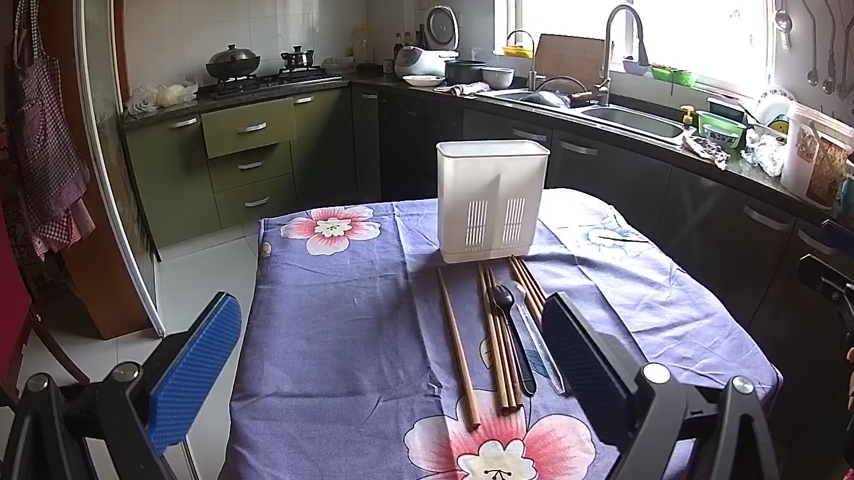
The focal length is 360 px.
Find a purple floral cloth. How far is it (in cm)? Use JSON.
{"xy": [355, 468], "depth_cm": 23.4}
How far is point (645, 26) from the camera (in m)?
1.19
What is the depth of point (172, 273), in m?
1.65
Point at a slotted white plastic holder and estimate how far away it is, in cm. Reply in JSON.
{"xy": [489, 180], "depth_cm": 44.9}
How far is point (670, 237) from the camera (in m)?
0.79
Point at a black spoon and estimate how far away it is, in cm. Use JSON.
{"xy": [503, 298], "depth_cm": 40.9}
